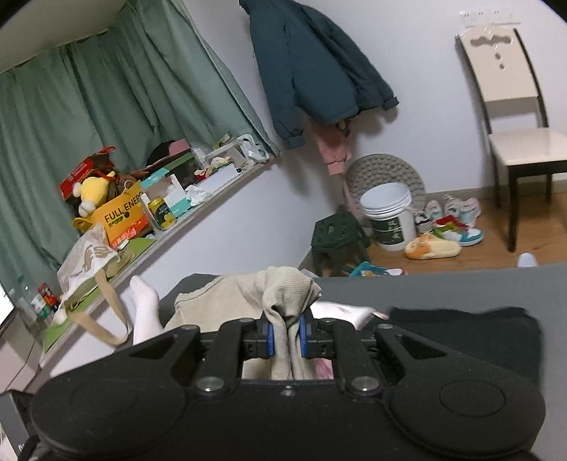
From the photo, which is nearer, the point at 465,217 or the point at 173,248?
the point at 173,248

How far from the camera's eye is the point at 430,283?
0.358 metres

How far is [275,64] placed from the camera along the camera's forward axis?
2.763ft

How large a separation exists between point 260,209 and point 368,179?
68.8cm

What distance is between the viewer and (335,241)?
1.118 metres

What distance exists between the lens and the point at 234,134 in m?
1.098

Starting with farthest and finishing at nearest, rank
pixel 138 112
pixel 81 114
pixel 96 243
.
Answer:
1. pixel 138 112
2. pixel 81 114
3. pixel 96 243

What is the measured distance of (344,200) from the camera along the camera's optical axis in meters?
1.530

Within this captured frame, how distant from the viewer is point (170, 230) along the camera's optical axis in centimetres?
79.2

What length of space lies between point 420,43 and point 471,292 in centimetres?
123.0

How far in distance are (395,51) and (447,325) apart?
129.3 centimetres

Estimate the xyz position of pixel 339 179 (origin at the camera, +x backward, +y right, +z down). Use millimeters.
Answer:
(-1446, 298, -362)

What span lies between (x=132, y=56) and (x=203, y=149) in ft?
2.439

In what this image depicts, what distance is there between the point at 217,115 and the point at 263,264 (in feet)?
2.330

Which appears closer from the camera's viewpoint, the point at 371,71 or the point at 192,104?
the point at 371,71

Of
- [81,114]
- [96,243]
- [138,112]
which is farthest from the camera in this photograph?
[138,112]

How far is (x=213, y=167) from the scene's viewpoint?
1087mm

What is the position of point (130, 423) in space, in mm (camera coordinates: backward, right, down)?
(-36, -31, 36)

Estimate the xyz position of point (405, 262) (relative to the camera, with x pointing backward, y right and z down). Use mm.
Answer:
(-1134, 551, 89)

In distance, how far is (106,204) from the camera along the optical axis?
0.880 metres

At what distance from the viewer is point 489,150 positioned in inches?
39.59

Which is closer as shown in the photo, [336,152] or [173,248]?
[173,248]

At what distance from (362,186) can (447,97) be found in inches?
27.96
